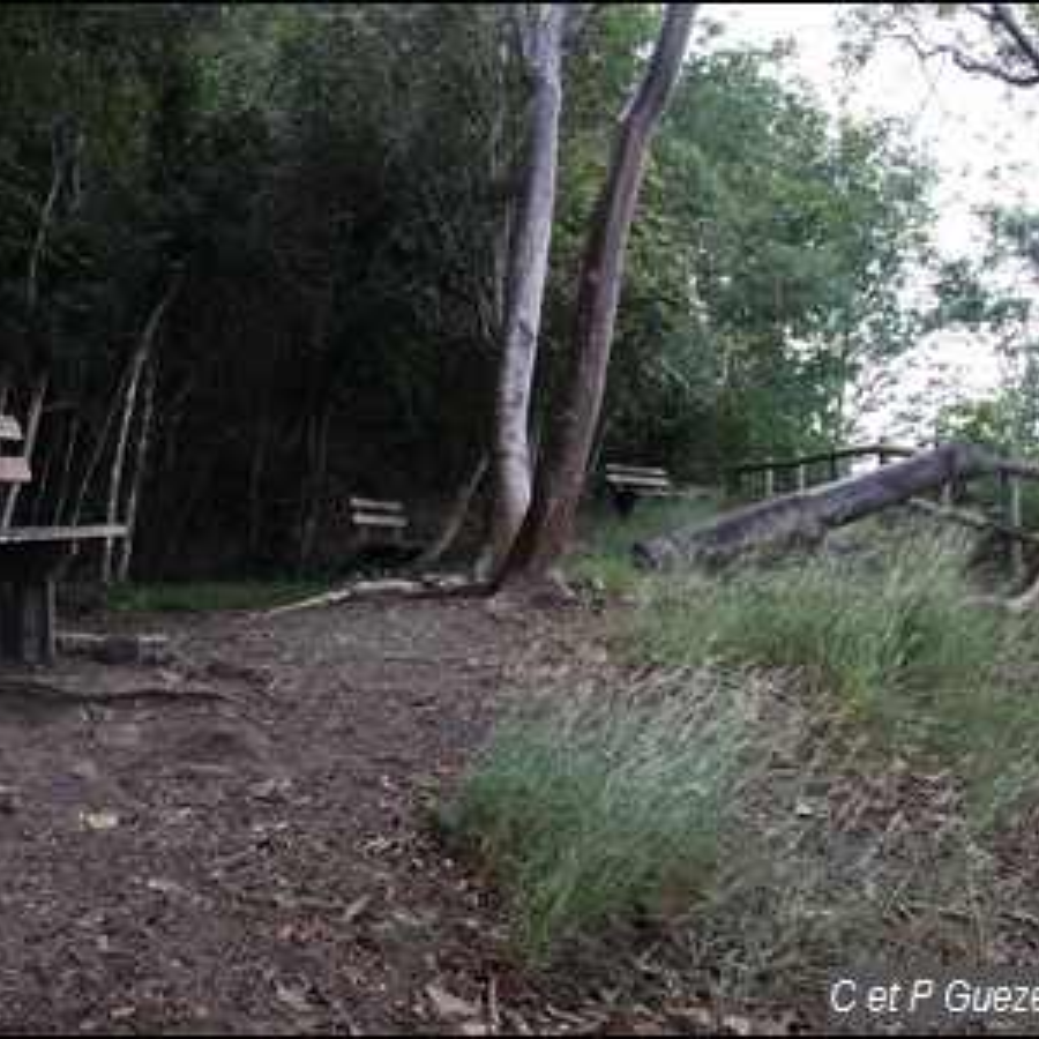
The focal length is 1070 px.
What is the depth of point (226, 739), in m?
3.50
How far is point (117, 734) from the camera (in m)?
3.51
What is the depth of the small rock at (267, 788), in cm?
317.8
